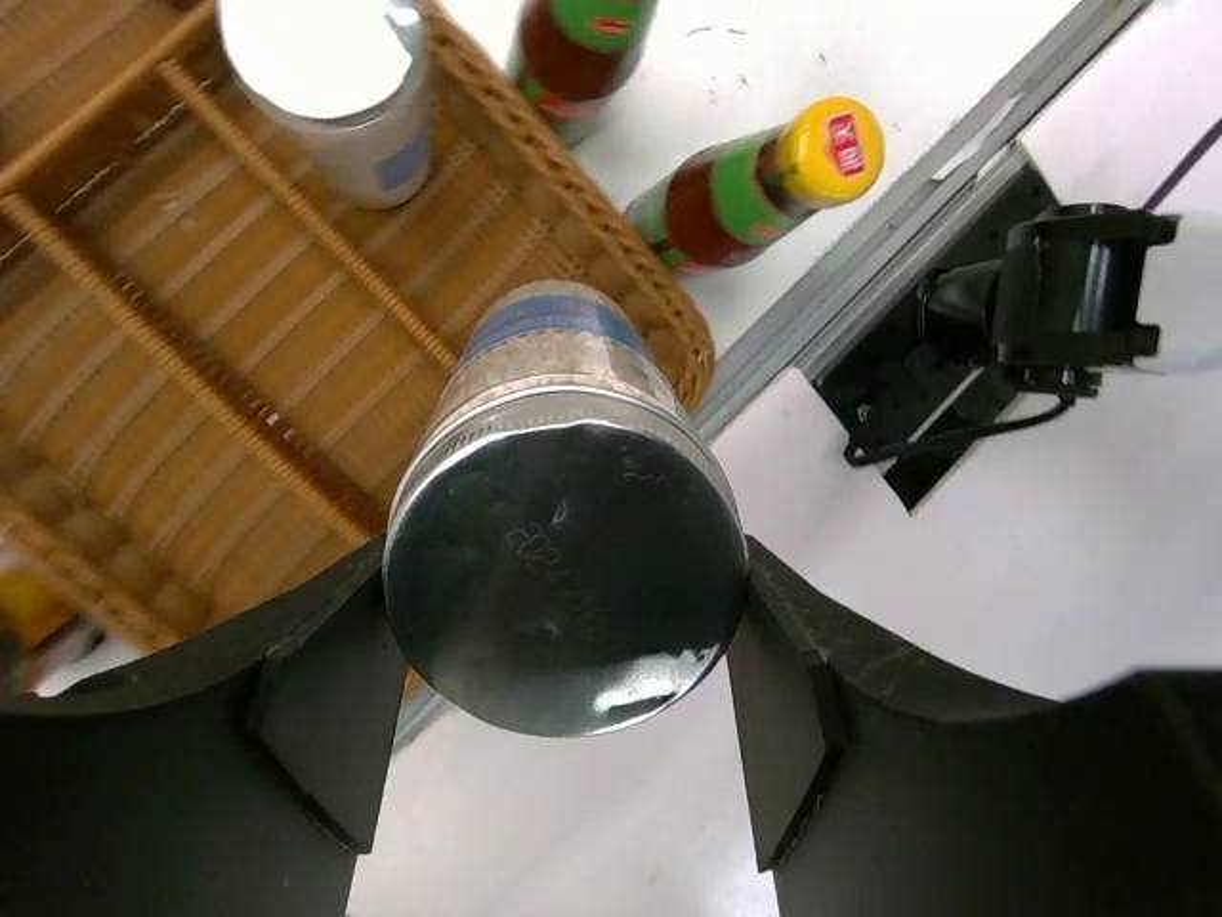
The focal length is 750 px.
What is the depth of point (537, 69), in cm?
31.0
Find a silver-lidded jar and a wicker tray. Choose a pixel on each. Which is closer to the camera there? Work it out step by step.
Silver-lidded jar: at (566, 549), depth ≈ 11.5 cm
Wicker tray: at (231, 342), depth ≈ 37.2 cm
Depths: 11.5 < 37.2
Answer: silver-lidded jar
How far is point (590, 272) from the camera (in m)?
0.399
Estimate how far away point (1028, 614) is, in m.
0.512
